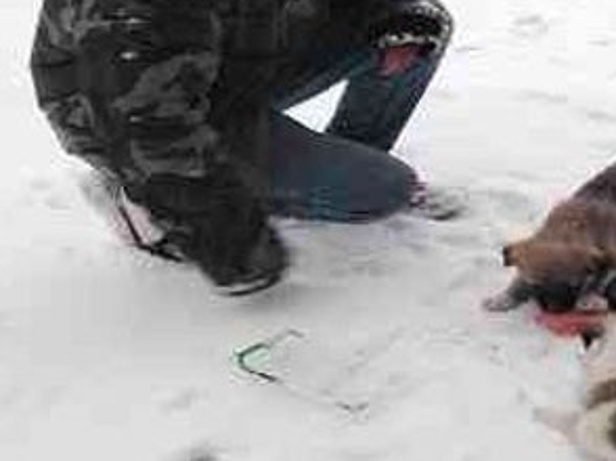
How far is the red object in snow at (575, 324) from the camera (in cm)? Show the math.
Endpoints: (537, 319), (605, 319)
True size: about 16.3 cm
Size in the image = 605 - 537 = 68 px
Focal length: about 1310 px
Depth = focal length * true size / size in the image = 1310 * 16.3 / 68 = 314.0 cm
